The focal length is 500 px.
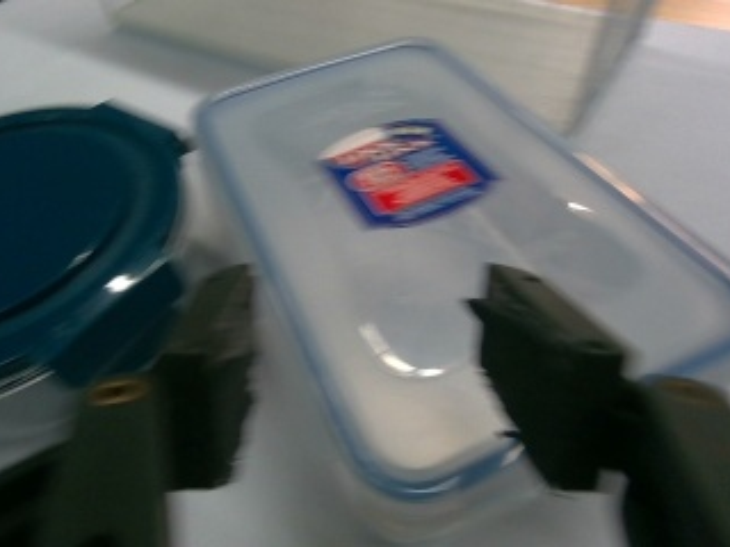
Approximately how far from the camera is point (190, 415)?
7.0cm

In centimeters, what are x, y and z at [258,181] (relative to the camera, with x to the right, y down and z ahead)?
(-3.9, -3.3, 17.7)

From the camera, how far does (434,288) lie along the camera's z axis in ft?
0.48

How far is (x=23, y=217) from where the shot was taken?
174 millimetres

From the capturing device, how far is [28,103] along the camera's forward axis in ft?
1.13

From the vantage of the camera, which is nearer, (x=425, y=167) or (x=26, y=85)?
(x=425, y=167)

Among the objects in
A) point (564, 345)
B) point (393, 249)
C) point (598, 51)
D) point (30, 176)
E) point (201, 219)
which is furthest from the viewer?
point (598, 51)

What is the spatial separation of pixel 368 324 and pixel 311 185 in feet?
0.20

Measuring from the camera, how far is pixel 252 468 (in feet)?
0.60

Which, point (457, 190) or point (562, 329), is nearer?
point (562, 329)

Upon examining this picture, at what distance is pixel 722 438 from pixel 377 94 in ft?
0.58

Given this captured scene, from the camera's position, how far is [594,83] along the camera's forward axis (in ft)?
1.02

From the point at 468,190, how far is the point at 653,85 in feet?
0.79

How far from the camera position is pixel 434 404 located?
4.84 inches

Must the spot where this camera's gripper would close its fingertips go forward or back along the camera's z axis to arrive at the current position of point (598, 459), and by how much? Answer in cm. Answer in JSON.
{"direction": "back", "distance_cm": 3.6}

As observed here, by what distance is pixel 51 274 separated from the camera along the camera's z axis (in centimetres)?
15.7

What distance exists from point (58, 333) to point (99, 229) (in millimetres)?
43

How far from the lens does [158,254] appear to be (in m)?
0.16

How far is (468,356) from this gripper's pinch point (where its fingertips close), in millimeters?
33

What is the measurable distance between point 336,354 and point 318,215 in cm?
5.3

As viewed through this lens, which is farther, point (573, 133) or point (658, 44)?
point (658, 44)

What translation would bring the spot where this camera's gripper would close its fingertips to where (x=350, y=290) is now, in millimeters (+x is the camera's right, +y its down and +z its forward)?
(-4, -1, 32)

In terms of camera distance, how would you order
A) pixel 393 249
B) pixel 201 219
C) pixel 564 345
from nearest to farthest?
pixel 564 345
pixel 393 249
pixel 201 219

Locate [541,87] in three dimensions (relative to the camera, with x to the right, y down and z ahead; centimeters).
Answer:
(10.7, -11.4, 31.1)

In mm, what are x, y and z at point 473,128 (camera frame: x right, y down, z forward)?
(40, -55, 191)

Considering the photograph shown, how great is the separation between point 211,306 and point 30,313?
4.04 inches

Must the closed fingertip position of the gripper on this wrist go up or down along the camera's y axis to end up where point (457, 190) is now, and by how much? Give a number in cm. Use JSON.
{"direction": "up", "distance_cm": 3.5}
